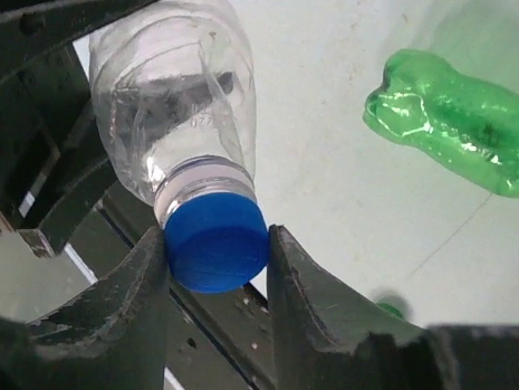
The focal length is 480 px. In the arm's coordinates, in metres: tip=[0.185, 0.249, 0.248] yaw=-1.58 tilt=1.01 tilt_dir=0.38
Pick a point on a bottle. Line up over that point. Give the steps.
Bottle: at (439, 111)
Spot straight below the gripper: (392, 201)
Error right in the image ≈ 0.040 m
Error up in the image ≈ 0.057 m
Image right, in the arm's axes = (cos(yaw), sin(yaw)) = (cos(-1.58), sin(-1.58)) = (-0.009, -1.000)
Image up, in the arm's axes = (-sin(yaw), cos(yaw)) = (1.000, -0.009)
Move = error right × image right + error up × image up = 0.040 × (-0.009, -1.000) + 0.057 × (1.000, -0.009) = (0.057, -0.041) m
New position = tip + move = (0.185, 0.249) + (0.057, -0.041) = (0.242, 0.208) m
Distance to move = √(0.057² + (-0.041)²) = 0.070 m
Lined up before moving (within 0.02 m)? 0.070 ≥ 0.02, so no
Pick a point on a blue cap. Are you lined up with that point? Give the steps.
Blue cap: at (215, 226)
Spot straight below the gripper: (392, 201)
Error right in the image ≈ 0.011 m, after correcting for the viewing angle (in raw pixels, the point is left of the landing spot)
Error up in the image ≈ 0.004 m
Image right, in the arm's axes = (cos(yaw), sin(yaw)) = (cos(-1.58), sin(-1.58)) = (-0.009, -1.000)
Image up, in the arm's axes = (-sin(yaw), cos(yaw)) = (1.000, -0.009)
Move = error right × image right + error up × image up = 0.011 × (-0.009, -1.000) + 0.004 × (1.000, -0.009) = (0.004, -0.011) m
New position = tip + move = (0.185, 0.249) + (0.004, -0.011) = (0.189, 0.238) m
Distance to move = √(0.004² + (-0.011)²) = 0.012 m
Lined up (within 0.02 m)? 0.012 < 0.02, so yes
